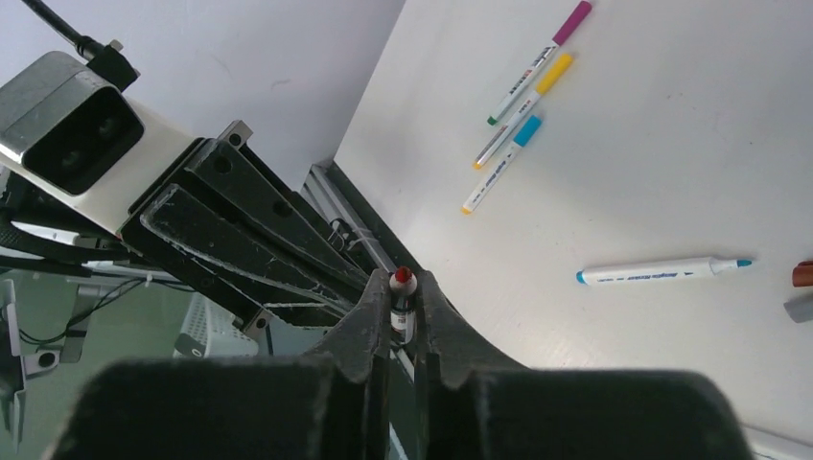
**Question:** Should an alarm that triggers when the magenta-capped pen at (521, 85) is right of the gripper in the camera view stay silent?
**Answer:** no

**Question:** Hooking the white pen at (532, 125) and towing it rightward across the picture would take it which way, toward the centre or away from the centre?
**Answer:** away from the centre

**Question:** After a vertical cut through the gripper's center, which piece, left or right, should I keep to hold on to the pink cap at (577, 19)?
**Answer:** right

